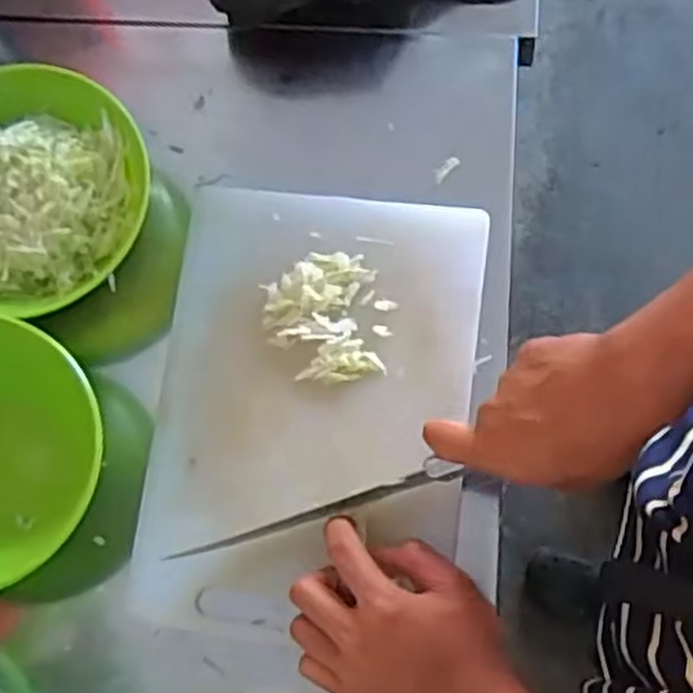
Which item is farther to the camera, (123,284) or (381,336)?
(123,284)

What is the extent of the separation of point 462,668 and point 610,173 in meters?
1.142

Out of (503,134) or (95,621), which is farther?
(95,621)

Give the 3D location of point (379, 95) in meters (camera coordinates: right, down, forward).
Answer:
(0.027, -0.181, 0.635)

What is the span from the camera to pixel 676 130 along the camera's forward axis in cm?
142.2

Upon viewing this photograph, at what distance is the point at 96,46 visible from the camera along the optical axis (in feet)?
2.178

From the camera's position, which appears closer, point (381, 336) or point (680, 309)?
point (680, 309)

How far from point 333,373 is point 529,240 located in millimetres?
929

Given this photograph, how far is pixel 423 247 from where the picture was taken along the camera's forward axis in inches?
22.83

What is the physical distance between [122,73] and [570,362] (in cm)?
40.6

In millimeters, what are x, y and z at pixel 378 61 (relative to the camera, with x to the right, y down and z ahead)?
(27, -208, 644)

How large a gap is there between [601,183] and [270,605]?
1101 mm

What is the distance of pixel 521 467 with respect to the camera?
45.2 cm

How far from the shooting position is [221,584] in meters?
0.534

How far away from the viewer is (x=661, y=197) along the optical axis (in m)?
1.395

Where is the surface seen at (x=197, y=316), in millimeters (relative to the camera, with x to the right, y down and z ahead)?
(-99, -18, 586)

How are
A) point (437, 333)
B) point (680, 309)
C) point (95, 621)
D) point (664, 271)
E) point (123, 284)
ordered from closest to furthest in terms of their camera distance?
point (680, 309)
point (437, 333)
point (123, 284)
point (95, 621)
point (664, 271)

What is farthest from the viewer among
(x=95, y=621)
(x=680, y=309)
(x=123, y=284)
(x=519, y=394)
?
(x=95, y=621)

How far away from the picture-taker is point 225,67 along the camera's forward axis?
2.145 ft

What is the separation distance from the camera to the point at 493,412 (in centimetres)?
47.1

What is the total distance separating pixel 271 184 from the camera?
609 millimetres

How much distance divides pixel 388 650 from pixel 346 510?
0.099 meters

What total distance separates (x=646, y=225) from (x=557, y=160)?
189mm
